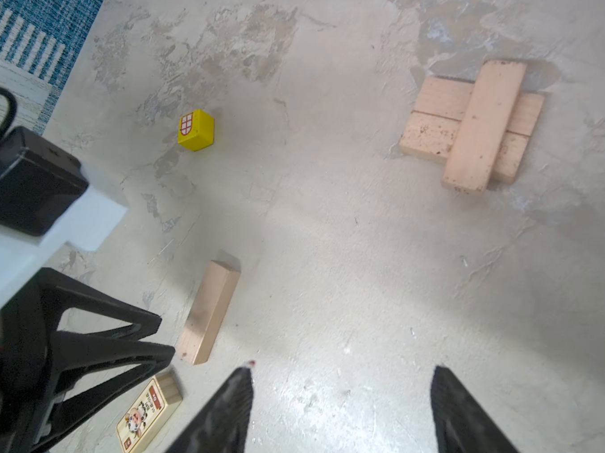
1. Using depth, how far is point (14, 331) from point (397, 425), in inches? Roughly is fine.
8 in.
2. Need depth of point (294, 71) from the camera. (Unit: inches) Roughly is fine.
11 in.
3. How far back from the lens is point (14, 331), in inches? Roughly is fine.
6 in.
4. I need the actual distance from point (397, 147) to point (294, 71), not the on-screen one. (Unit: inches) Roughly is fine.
5 in.
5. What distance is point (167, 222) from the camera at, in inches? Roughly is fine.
13 in.
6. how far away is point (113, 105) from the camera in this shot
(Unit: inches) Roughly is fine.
17 in.
